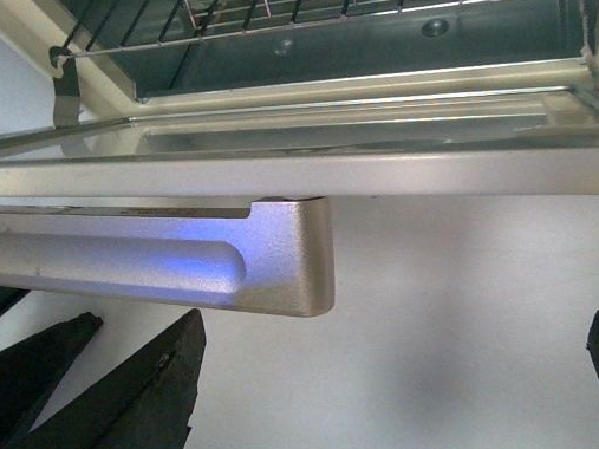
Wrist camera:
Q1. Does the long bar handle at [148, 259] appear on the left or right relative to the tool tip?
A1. left

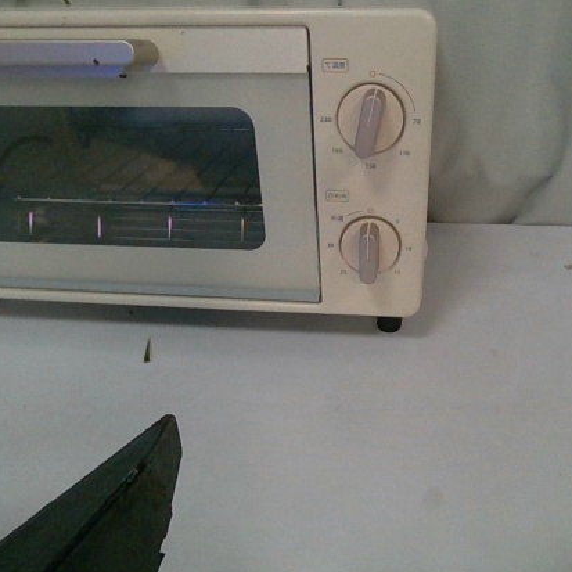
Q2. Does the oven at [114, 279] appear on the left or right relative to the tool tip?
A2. left

